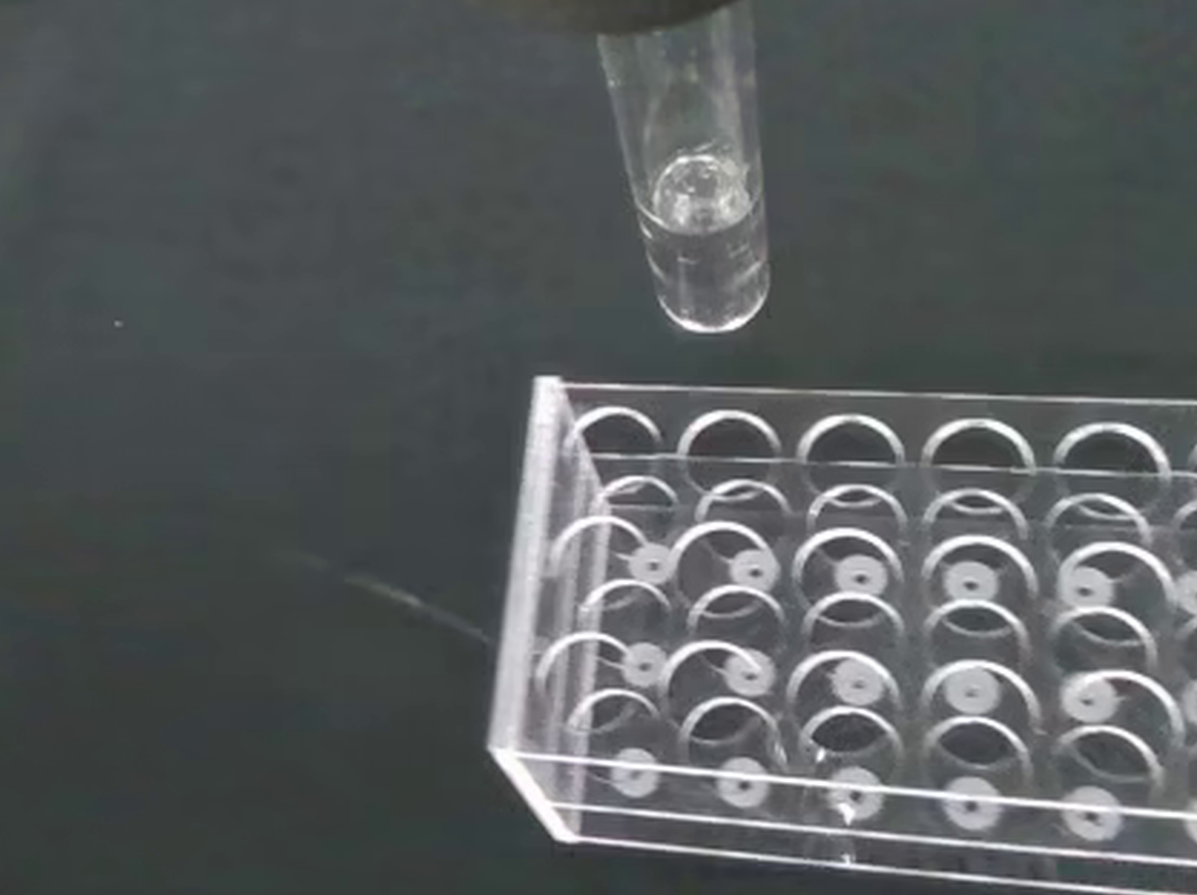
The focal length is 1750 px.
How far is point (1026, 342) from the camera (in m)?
0.434
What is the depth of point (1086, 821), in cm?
37.5
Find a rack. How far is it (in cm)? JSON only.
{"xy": [911, 621], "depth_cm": 40.4}
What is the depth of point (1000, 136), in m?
0.465
